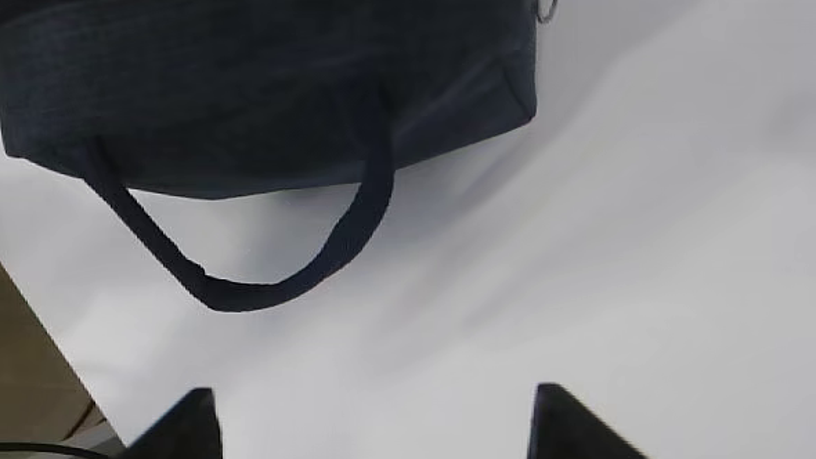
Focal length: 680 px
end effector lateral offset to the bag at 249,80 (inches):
left by 1.7
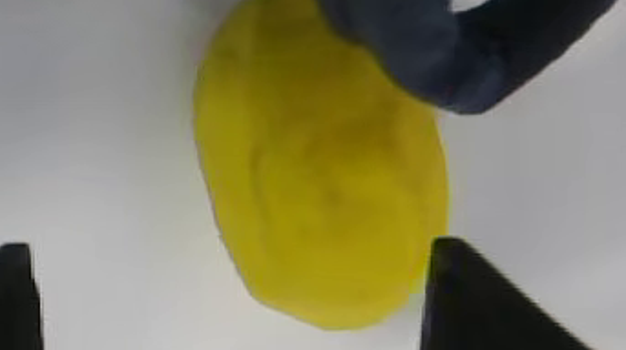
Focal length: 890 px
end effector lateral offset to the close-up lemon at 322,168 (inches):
right by 0.8
